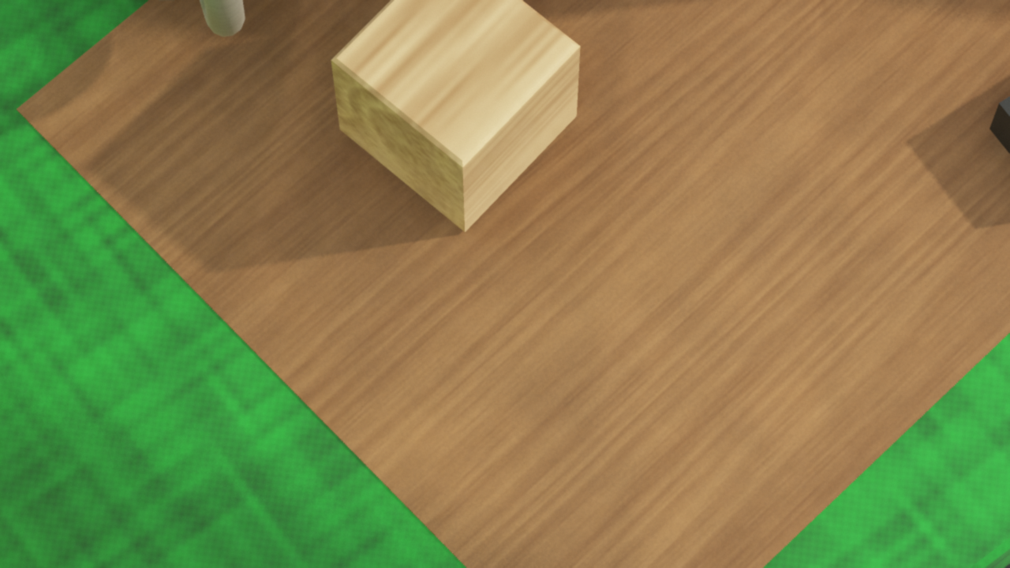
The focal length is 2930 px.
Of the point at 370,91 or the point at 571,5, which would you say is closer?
the point at 370,91

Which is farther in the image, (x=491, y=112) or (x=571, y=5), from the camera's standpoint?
(x=571, y=5)

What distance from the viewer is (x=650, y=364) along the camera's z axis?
774mm

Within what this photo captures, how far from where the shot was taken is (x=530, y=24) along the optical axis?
0.76 metres

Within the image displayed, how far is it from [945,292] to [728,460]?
0.248 feet

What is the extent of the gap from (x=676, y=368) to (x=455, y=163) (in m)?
0.08

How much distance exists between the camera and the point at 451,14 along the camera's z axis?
76.1cm

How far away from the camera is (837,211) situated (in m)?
0.79

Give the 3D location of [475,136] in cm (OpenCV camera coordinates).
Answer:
(-0.8, -3.8, 74.8)

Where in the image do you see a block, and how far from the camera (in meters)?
(457,96), 0.752 meters

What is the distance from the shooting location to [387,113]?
757 mm

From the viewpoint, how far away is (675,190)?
79.3 cm

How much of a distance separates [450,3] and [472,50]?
0.01m

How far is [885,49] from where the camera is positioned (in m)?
0.81

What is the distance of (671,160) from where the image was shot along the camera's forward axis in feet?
2.61

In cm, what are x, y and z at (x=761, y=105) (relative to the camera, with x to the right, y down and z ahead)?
(7.0, -4.9, 80.2)

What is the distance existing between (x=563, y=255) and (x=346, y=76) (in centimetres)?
7.8
